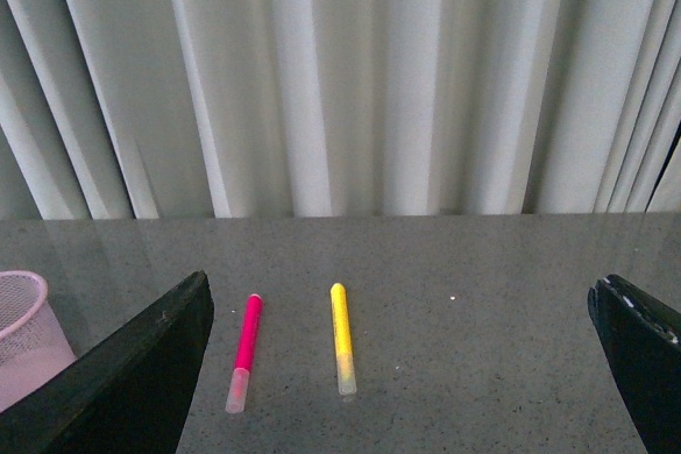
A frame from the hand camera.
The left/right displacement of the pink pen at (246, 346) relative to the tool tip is 0.115 metres to the left.
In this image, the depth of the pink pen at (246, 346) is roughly 0.442 metres.
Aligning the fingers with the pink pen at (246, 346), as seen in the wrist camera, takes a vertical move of 0.287 metres down.
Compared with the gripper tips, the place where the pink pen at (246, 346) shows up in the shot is lower.
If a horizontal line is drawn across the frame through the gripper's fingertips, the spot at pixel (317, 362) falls below it.
